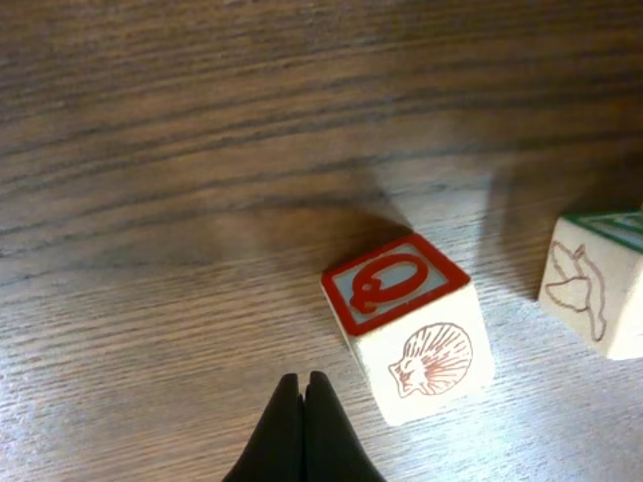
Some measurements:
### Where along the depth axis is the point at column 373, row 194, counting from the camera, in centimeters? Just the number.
11.4

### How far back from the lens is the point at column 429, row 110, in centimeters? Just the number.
10.9

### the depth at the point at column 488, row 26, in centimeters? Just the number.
10.4

